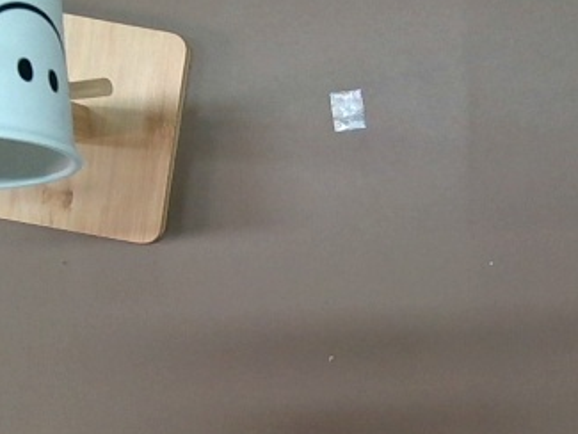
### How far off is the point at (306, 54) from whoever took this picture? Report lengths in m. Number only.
0.539

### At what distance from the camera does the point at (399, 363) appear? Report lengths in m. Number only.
0.534

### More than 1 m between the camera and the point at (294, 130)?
No.

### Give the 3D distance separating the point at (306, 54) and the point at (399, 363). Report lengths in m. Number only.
0.250

